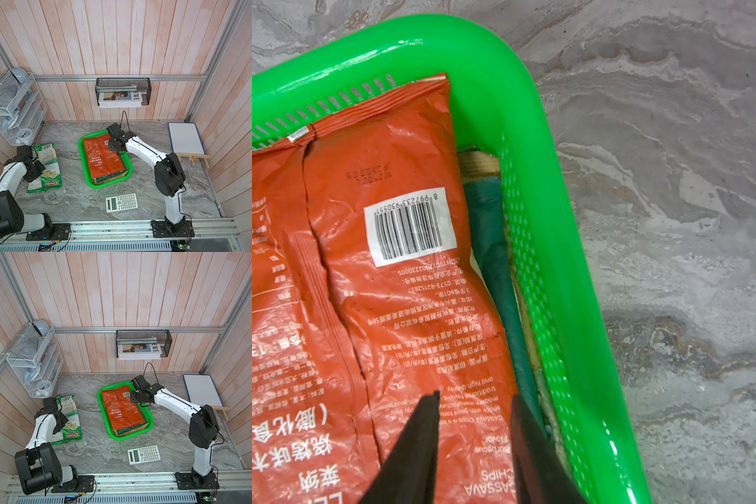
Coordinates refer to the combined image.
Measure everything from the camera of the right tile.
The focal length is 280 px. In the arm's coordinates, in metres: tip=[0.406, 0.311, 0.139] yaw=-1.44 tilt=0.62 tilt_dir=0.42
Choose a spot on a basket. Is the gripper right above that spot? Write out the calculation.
Basket: at (349, 52)
Spot straight below the gripper: (499, 361)
Error right in the picture ≈ -0.074 m
Error up in the picture ≈ 0.153 m
Picture right, in the arm's axes = (cos(yaw), sin(yaw)) = (cos(-1.44), sin(-1.44)) = (0.130, -0.991)
Picture up, in the arm's axes = (-sin(yaw), cos(yaw)) = (0.991, 0.130)
Move = error right × picture right + error up × picture up = -0.074 × (0.130, -0.991) + 0.153 × (0.991, 0.130) = (0.142, 0.093) m
New position = tip + move = (0.406, 0.311) + (0.142, 0.093) = (0.548, 0.404) m
Length of the move = √(0.142² + 0.093²) = 0.170 m
Lined up (within 0.02 m)? 0.170 ≥ 0.02, so no
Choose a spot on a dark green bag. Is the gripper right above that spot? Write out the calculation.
Dark green bag: at (492, 244)
Spot straight below the gripper: (499, 361)
Error right in the picture ≈ -0.005 m
Error up in the picture ≈ 0.063 m
Picture right, in the arm's axes = (cos(yaw), sin(yaw)) = (cos(-1.44), sin(-1.44)) = (0.130, -0.991)
Picture up, in the arm's axes = (-sin(yaw), cos(yaw)) = (0.991, 0.130)
Move = error right × picture right + error up × picture up = -0.005 × (0.130, -0.991) + 0.063 × (0.991, 0.130) = (0.062, 0.013) m
New position = tip + move = (0.406, 0.311) + (0.062, 0.013) = (0.468, 0.324) m
Length of the move = √(0.062² + 0.013²) = 0.063 m
Lined up (within 0.02 m)? 0.063 ≥ 0.02, so no
